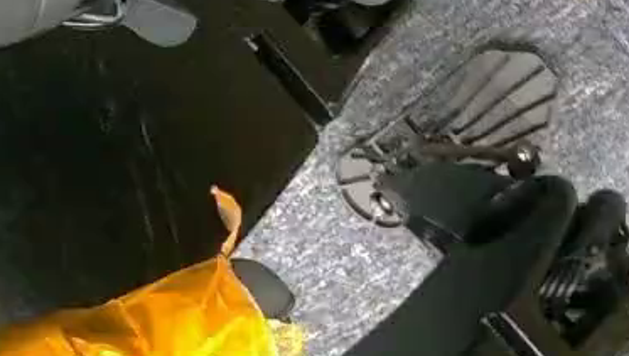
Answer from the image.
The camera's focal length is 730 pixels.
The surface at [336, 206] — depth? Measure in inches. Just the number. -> 20.9
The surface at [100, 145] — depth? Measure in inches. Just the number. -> 6.3
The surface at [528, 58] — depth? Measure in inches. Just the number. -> 17.5
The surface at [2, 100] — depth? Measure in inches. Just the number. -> 5.9
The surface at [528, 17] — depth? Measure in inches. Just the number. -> 17.5
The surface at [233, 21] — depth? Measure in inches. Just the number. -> 7.2
